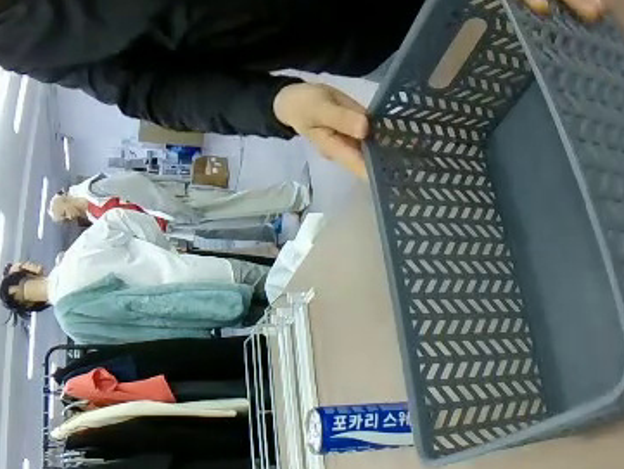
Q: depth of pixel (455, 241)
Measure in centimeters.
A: 54.5 cm
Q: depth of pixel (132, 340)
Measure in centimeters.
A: 195.1 cm
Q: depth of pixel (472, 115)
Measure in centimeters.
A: 56.0 cm
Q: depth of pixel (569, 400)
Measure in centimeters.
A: 46.6 cm
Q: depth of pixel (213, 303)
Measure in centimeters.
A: 201.6 cm
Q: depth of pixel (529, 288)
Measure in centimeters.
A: 52.6 cm
